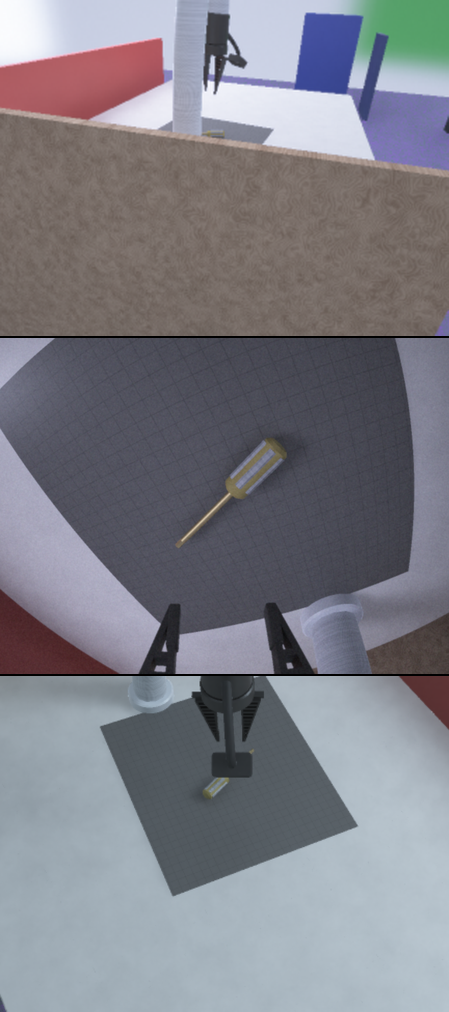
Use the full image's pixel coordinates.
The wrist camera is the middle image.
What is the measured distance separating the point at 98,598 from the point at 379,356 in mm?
423

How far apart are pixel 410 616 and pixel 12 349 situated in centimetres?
64.8

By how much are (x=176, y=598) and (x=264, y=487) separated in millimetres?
188

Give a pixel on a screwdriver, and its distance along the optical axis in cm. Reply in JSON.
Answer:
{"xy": [244, 479], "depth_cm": 21.4}

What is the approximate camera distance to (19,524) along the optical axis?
0.892 feet

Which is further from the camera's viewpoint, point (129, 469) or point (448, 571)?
point (448, 571)

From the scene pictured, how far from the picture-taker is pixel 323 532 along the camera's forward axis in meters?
0.274

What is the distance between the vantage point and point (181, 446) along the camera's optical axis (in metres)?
0.221

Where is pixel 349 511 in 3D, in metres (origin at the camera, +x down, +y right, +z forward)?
(0.005, 0.124, 0.259)

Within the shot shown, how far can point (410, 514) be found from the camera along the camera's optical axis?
0.859 ft

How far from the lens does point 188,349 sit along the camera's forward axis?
0.582 ft

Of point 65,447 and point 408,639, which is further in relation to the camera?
point 408,639

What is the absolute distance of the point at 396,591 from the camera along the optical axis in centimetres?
34.1

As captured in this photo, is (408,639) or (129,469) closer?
(129,469)

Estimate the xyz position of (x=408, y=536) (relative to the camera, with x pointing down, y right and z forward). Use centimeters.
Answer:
(3.5, 21.9, 27.9)

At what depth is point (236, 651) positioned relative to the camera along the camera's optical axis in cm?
42.2

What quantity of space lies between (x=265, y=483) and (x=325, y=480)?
0.056m

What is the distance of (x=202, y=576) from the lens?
31.0 cm
